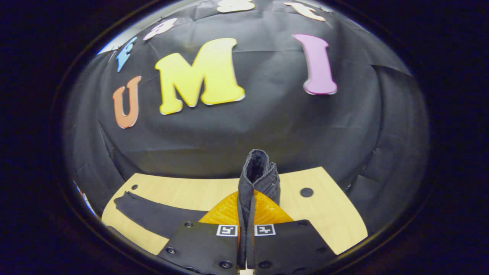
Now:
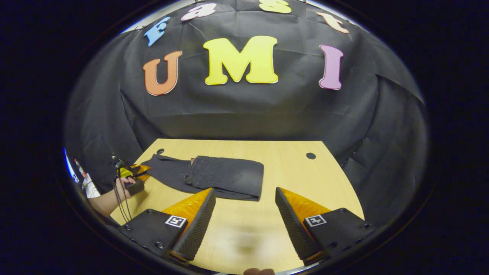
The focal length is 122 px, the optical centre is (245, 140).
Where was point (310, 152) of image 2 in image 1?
[306, 188]
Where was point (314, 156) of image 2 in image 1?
[311, 192]
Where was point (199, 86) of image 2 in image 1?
[157, 116]
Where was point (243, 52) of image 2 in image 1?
[195, 64]
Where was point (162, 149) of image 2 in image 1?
[137, 186]
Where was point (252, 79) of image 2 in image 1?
[210, 99]
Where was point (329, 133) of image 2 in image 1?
[330, 155]
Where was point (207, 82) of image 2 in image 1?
[162, 111]
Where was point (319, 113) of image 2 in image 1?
[313, 131]
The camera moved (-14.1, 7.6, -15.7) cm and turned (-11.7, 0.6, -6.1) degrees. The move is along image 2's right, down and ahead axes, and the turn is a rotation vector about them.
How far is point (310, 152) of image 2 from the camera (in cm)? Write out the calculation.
Match in image 1: (306, 188)
Lens distortion: too large to triangulate
Estimated depth ≈ 60.3 cm
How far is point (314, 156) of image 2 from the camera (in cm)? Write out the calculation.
Match in image 1: (311, 192)
Lens distortion: too large to triangulate
Estimated depth ≈ 57.3 cm
